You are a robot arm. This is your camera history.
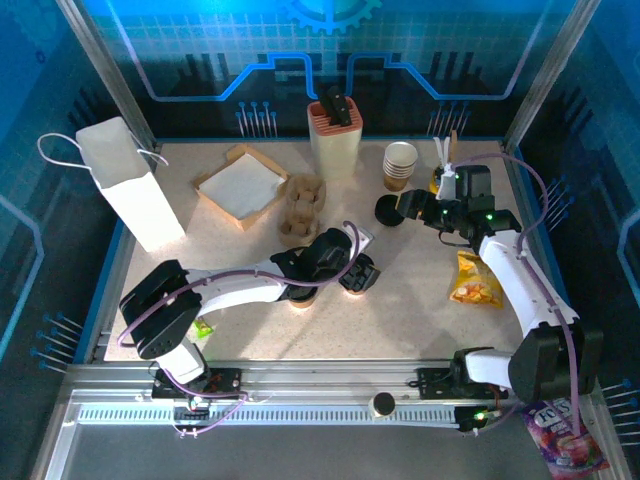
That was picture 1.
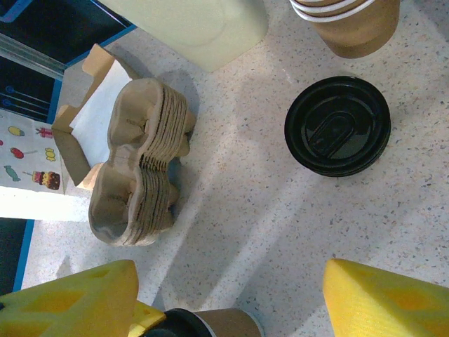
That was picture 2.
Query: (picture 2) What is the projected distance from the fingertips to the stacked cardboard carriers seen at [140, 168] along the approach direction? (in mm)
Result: 229
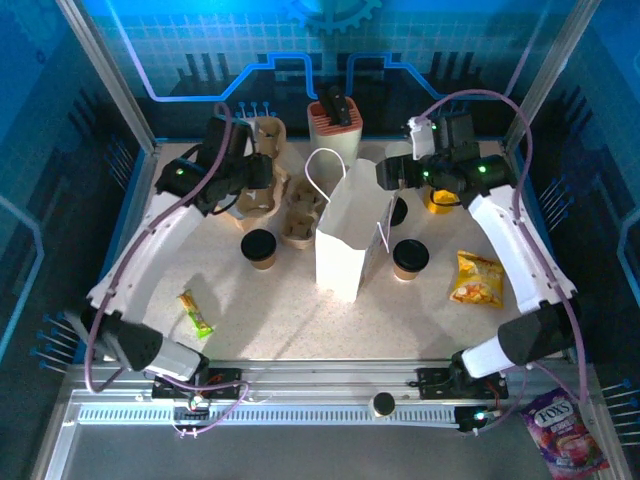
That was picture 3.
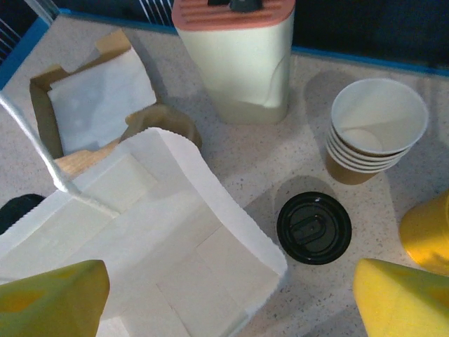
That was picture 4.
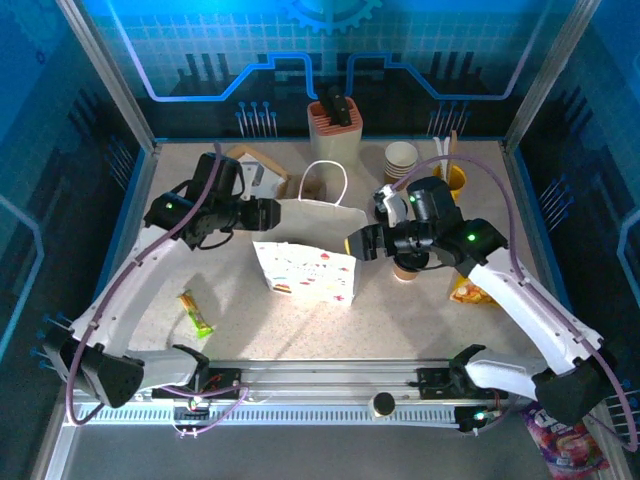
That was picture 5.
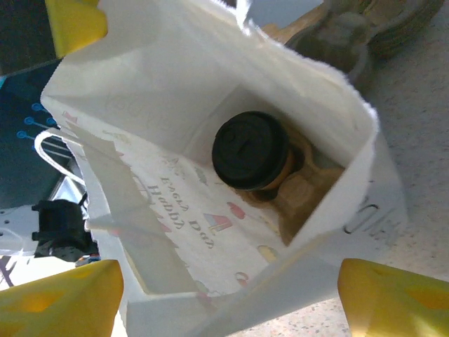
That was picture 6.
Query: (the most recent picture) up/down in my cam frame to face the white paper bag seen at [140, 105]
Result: up
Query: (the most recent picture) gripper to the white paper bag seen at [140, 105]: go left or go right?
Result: left
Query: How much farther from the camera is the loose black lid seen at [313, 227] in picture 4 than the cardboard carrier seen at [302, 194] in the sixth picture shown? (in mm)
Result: 66
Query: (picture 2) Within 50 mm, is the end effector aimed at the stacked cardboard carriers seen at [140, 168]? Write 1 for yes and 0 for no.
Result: 0
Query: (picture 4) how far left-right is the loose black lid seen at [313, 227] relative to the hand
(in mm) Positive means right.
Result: 112
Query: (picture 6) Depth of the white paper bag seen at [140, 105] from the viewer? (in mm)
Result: 243
